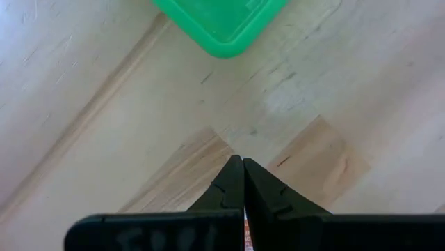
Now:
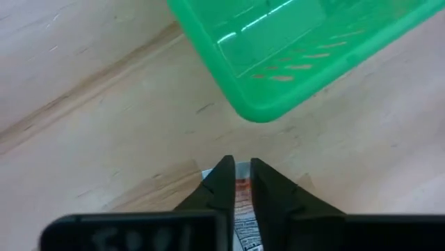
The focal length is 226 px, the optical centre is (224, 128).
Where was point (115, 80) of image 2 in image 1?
[128, 74]
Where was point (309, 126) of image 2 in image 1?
[310, 68]
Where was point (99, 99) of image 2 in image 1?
[119, 93]
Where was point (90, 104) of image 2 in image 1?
[114, 100]
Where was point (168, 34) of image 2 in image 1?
[160, 21]
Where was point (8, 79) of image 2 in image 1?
[52, 96]
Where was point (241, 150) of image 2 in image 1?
[250, 107]
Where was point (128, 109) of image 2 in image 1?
[145, 95]
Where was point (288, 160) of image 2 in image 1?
[297, 106]
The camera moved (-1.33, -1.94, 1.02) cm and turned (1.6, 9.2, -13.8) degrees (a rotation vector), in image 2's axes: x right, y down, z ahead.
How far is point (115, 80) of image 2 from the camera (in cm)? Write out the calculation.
Same point in image 1: (128, 74)
Lens distortion: small
Without the rotation = (128, 74) rotated by (-1.6, -9.2, 13.8) degrees = (100, 49)
Disparity in y = 49 - 80 = -31 px
Pixels from centre = 49 - 128 = -79 px
Depth = (focal length * move down - pixels from centre * move ahead) / disparity = (226 * (-1.94) - (-79) * 1.02) / (-31) = (-438.44 - (-80.58)) / (-31) = -357.86 / (-31) = 11.5 cm
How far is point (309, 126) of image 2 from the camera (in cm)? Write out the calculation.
Same point in image 1: (310, 68)
Lens distortion: small
Without the rotation = (310, 68) rotated by (-1.6, -9.2, 13.8) degrees = (281, 94)
Disparity in y = 94 - 126 = -32 px
Pixels from centre = 94 - 128 = -34 px
Depth = (focal length * move down - pixels from centre * move ahead) / disparity = (226 * (-1.94) - (-34) * 1.02) / (-32) = (-438.44 - (-34.68)) / (-32) = -403.76 / (-32) = 12.6 cm
